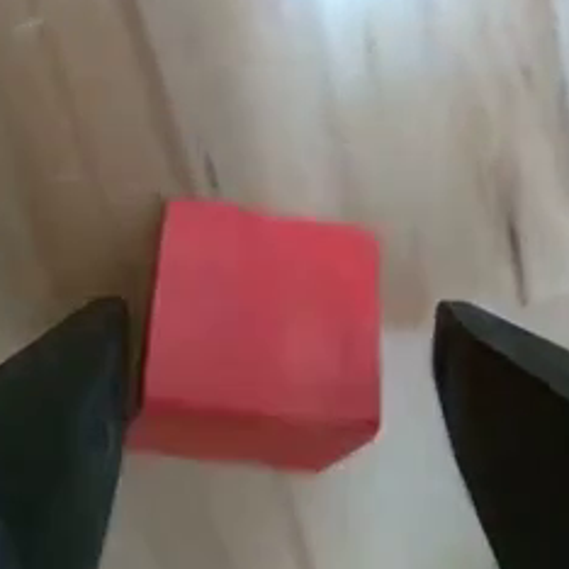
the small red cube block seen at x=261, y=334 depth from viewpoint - 9.9 centimeters.
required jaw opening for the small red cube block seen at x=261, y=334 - 3.0 centimeters.
